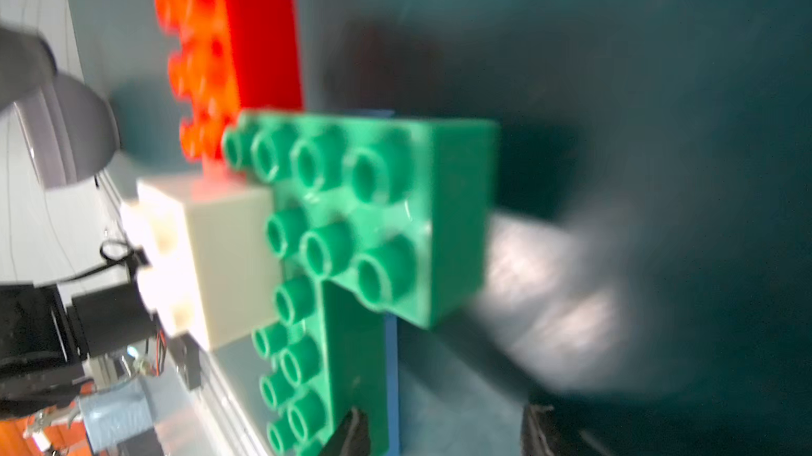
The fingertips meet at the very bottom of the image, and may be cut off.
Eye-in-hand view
<question>Which way should the end effector shift to line up with the green bricks @ (377, 194), left or right?</question>
<answer>Left</answer>
<question>In the wrist camera, up or down from the end effector centerline, how far is the green bricks @ (377, 194)?</question>
<answer>6.6 cm up</answer>
